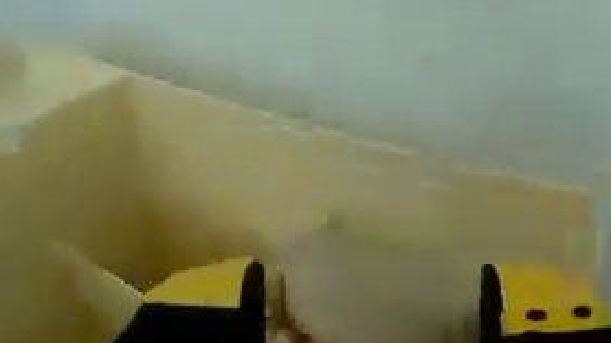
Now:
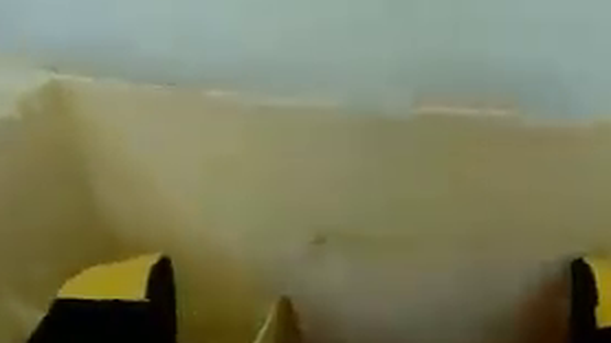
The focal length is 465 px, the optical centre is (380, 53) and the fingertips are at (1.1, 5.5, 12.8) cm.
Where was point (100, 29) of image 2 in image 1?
[144, 21]
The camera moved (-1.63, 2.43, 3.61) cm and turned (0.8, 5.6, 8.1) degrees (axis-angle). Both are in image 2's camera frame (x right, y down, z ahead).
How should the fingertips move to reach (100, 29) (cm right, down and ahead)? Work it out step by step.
In image 1: (144, 21)
Lens distortion: too large to triangulate
Depth: about 23.1 cm
Right of the camera: about -16.1 cm
Down from the camera: about -1.4 cm
From the fingertips = (right, down, depth) - fingertips = (-16.1, -1.4, 23.1) - (1.1, 5.5, 12.8) = (-17.2, -6.9, 10.3) cm
Between the fingers? no
